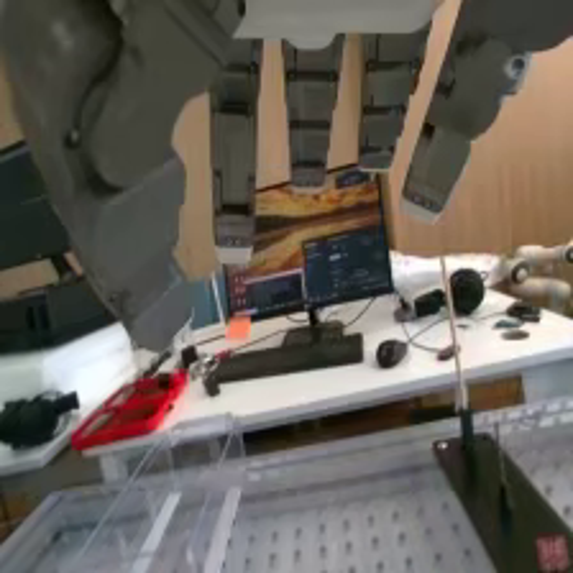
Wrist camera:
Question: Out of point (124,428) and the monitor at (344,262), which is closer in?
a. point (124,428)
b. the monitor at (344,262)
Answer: a

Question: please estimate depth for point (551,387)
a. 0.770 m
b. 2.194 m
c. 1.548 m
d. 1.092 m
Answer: a

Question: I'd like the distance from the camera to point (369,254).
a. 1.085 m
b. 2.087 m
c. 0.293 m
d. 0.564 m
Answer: a

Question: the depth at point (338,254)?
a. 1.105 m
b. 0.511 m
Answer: a

